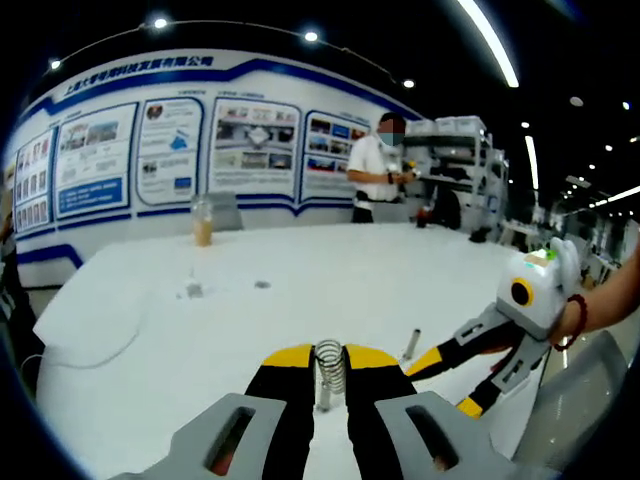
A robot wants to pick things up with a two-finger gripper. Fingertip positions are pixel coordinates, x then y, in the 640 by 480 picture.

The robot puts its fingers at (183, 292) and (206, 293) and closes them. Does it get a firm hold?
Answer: Yes

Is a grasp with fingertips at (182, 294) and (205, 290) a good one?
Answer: Yes

